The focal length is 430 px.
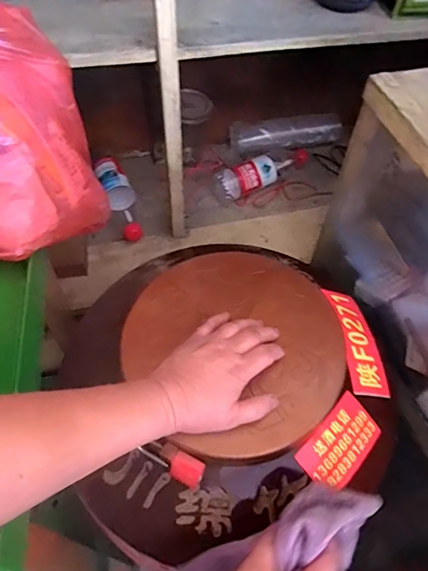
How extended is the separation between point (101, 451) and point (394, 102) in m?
0.431

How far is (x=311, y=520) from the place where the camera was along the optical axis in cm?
34.6

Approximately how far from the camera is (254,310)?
476mm

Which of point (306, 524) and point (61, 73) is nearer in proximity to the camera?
point (306, 524)

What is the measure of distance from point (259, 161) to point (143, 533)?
67.3cm

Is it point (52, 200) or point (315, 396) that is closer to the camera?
point (315, 396)

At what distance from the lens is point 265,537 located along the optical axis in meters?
0.362

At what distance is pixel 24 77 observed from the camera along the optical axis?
1.472 ft

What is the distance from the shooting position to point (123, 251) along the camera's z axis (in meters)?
0.822

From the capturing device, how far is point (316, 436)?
0.448 meters

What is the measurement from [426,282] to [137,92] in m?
0.585

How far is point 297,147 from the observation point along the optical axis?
3.109ft

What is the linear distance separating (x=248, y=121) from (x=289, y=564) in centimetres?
82.9

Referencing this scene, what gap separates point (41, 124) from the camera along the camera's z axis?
1.507 feet

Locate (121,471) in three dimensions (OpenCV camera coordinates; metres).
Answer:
(-0.092, 0.186, 0.445)

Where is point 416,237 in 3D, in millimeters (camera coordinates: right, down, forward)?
(297, -71, 615)

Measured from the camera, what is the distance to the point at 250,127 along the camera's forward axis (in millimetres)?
924

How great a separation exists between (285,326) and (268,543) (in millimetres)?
201

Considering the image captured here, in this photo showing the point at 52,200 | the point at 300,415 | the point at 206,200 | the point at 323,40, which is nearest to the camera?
the point at 300,415

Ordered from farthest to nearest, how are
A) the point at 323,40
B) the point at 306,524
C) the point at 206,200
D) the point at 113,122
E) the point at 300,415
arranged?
the point at 206,200
the point at 113,122
the point at 323,40
the point at 300,415
the point at 306,524

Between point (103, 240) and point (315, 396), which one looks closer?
point (315, 396)

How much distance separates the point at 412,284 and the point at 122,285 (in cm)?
40.6

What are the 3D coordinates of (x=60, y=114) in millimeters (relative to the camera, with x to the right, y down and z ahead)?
(-169, -189, 486)
